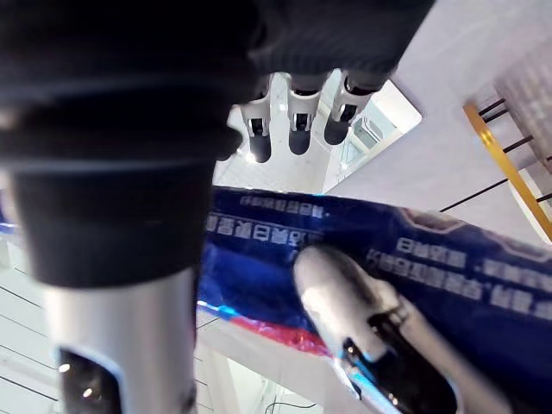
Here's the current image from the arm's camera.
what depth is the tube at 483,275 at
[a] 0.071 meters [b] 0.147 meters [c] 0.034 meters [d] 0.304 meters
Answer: a
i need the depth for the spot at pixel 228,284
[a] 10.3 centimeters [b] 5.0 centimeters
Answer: a
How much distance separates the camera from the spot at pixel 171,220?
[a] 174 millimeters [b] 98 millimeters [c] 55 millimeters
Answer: c
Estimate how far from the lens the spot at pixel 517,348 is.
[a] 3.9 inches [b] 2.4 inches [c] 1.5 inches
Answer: b
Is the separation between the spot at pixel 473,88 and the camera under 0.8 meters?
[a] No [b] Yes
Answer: b
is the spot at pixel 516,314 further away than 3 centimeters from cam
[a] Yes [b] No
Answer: a
